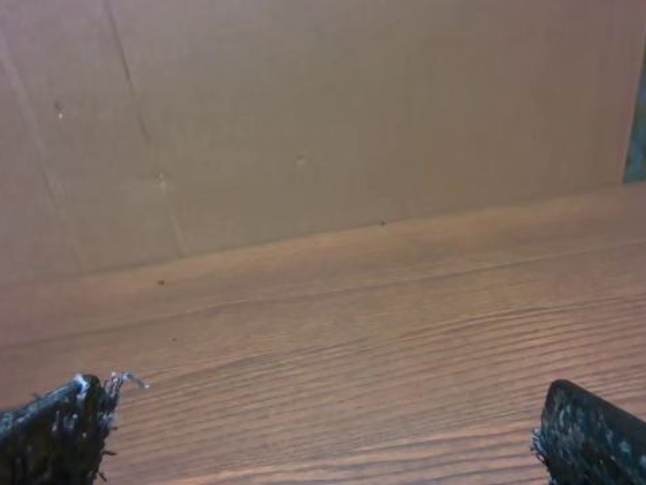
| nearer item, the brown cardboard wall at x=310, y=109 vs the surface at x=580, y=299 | the surface at x=580, y=299 |
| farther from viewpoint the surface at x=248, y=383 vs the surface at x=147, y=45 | the surface at x=147, y=45 |
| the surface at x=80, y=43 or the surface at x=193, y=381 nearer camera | the surface at x=193, y=381 |
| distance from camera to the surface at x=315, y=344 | 42 centimetres |
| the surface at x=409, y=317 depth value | 43 centimetres |
